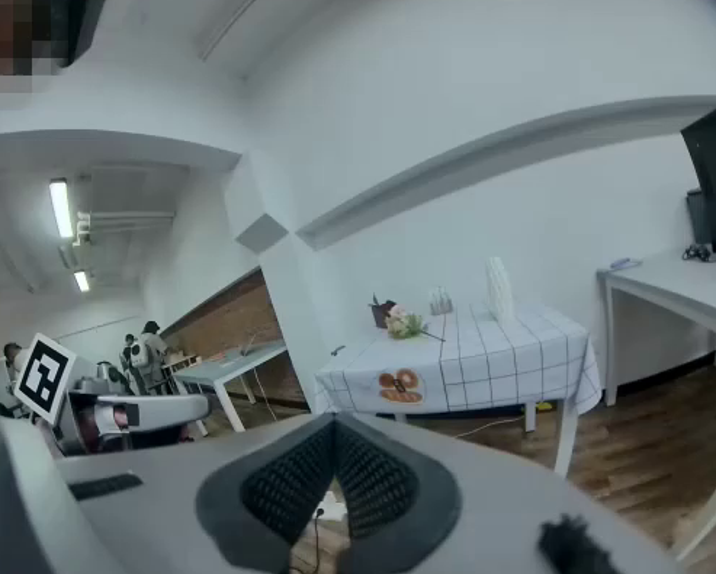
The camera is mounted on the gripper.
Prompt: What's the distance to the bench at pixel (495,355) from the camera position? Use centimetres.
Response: around 47.8 centimetres

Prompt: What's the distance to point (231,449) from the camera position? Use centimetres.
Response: around 6.0 centimetres

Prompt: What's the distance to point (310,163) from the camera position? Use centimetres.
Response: around 126.4 centimetres

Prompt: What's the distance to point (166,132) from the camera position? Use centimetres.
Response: around 85.2 centimetres

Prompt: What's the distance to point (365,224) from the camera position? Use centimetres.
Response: around 132.6 centimetres

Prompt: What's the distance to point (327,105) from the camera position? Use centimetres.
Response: around 114.3 centimetres

